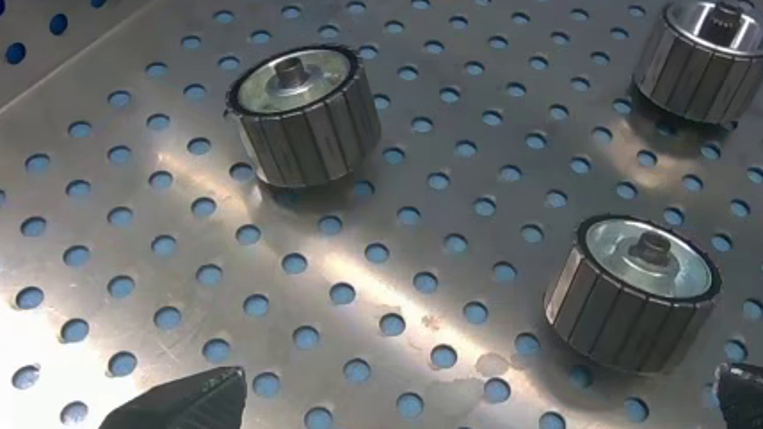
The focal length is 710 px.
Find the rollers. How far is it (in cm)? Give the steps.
Position in the image: (305, 113)
Edges: (244, 143), (371, 92)
Apparent span = √((371 − 244)² + (143 − 92)²) = 137 px
True span ≈ 3.6 cm
Depth = focal length × true span ÷ apparent span = 710 × 3.6 ÷ 137 = 18.7 cm
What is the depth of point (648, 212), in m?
0.213
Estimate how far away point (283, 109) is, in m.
0.188
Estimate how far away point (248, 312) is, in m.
0.184
